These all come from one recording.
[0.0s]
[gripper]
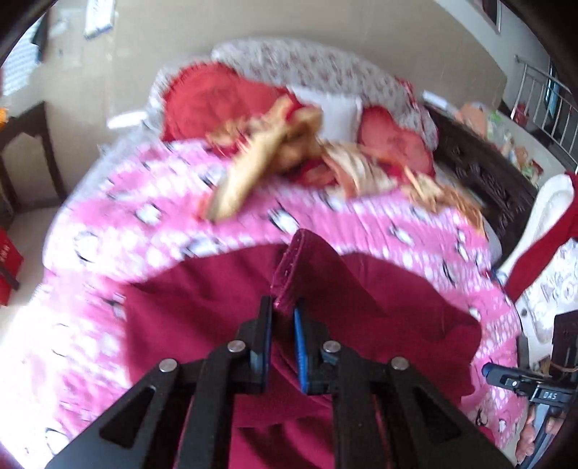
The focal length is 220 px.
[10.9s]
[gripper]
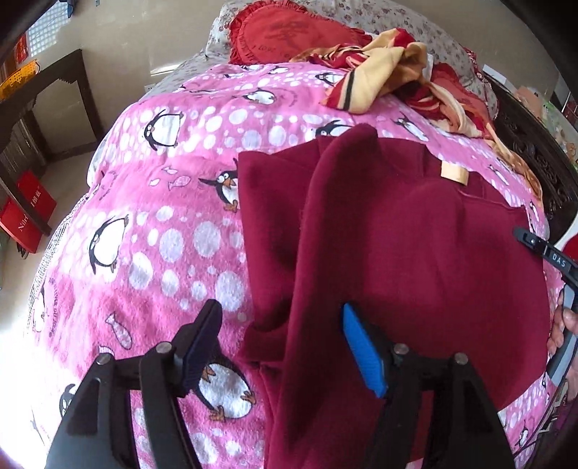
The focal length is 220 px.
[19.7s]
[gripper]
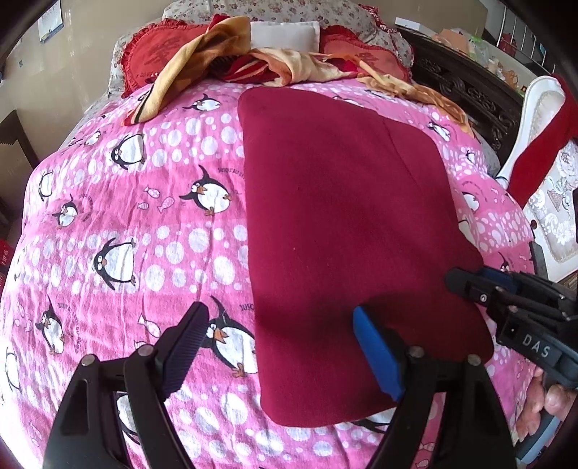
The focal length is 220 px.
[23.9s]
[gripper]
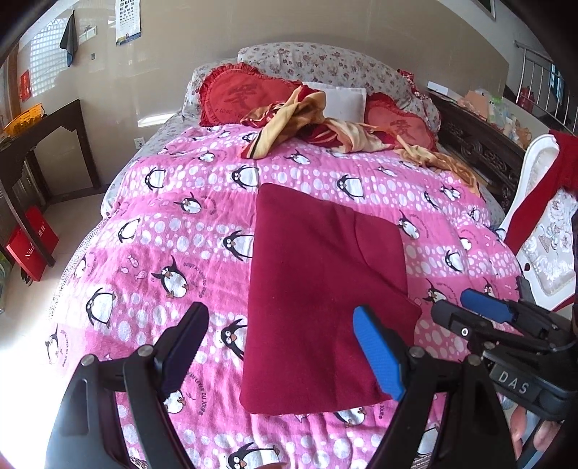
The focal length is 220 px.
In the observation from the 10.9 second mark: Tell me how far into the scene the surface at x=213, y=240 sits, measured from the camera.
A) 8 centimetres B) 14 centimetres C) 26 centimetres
B
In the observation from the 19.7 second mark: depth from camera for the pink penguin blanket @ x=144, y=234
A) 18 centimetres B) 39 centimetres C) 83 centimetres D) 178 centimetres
A
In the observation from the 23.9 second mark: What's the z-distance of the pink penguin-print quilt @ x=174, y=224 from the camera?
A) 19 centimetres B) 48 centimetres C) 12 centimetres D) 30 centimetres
D
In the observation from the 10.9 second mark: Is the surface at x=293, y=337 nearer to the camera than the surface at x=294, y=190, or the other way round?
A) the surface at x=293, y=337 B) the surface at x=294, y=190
A
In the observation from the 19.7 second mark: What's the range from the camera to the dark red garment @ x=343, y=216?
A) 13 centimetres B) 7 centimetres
A
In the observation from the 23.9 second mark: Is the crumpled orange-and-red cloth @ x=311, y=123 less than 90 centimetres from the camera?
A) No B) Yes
B
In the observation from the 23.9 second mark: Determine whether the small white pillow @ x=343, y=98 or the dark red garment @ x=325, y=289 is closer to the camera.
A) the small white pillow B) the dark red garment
B
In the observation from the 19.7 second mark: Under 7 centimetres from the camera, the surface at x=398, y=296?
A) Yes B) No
B
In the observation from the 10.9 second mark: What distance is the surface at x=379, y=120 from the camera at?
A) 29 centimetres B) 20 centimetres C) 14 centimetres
B
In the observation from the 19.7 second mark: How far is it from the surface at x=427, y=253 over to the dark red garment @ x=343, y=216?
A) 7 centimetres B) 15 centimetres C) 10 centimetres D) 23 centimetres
A
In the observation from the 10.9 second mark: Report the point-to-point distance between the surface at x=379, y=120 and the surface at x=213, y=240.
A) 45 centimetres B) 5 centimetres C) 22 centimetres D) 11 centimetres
C
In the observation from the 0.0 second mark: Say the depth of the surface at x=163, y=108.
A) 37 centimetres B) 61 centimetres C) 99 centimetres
B
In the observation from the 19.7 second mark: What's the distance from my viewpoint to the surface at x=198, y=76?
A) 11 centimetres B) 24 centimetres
B
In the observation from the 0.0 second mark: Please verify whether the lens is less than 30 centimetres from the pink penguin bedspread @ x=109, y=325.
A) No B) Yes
B
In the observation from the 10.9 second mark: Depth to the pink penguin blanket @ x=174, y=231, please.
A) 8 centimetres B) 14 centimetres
B
